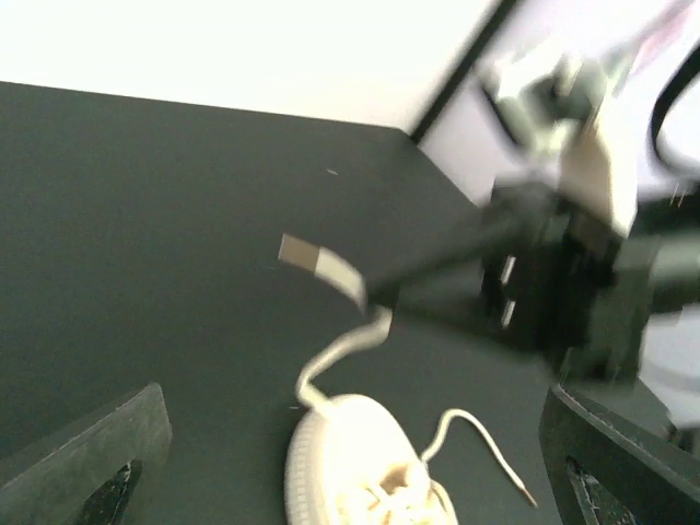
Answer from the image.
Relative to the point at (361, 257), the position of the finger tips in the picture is lower.
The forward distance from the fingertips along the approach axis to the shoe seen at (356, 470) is 5.2 inches.
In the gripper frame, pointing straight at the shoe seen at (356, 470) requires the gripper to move down.
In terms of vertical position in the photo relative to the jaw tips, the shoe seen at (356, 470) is further down.
